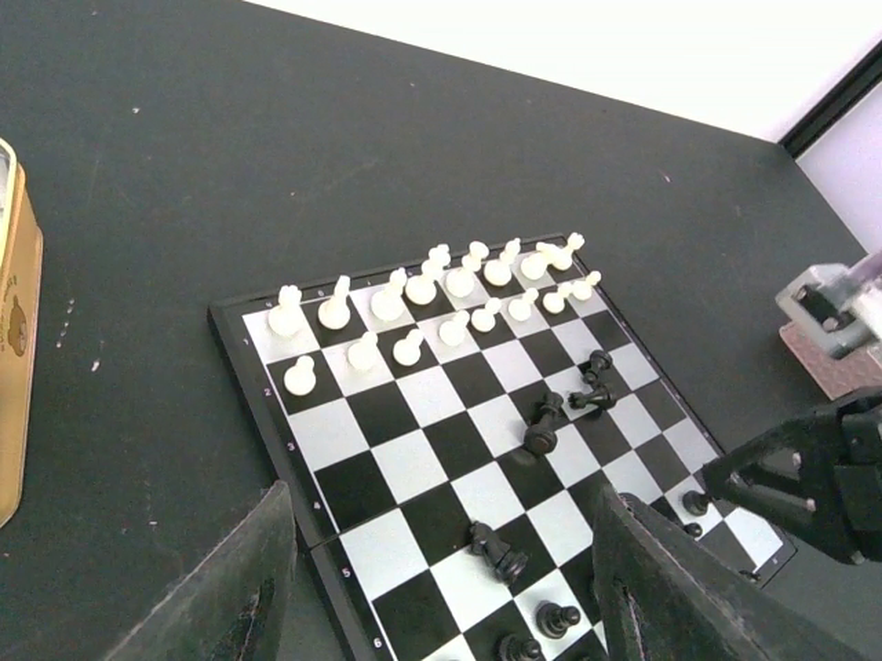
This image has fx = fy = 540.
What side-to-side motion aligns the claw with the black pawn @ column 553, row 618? Right: 0.050 m.
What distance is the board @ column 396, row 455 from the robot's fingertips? Approx. 0.189 m.
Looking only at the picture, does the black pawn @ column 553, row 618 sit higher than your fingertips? No.
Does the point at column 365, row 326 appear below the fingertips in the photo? No.
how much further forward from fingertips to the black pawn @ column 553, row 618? Approx. 0.099 m.
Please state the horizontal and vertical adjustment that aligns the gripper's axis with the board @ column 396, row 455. Left: 0.027 m and down: 0.106 m.
